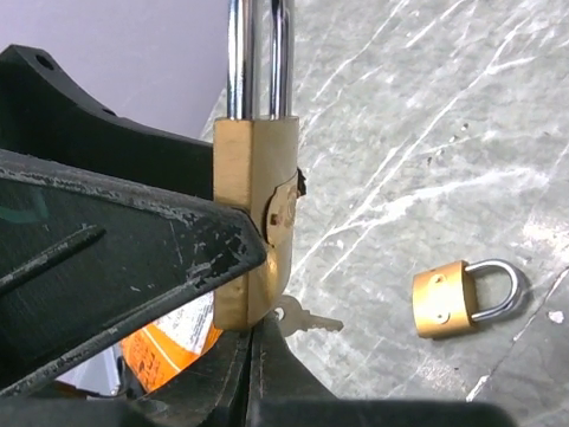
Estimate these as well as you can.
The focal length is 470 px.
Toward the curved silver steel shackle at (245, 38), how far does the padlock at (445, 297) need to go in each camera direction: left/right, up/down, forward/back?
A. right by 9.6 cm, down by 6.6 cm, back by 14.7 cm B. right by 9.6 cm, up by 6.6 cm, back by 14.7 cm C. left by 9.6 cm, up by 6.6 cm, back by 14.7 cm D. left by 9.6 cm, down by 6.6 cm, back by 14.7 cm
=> C
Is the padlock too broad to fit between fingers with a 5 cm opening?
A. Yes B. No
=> B
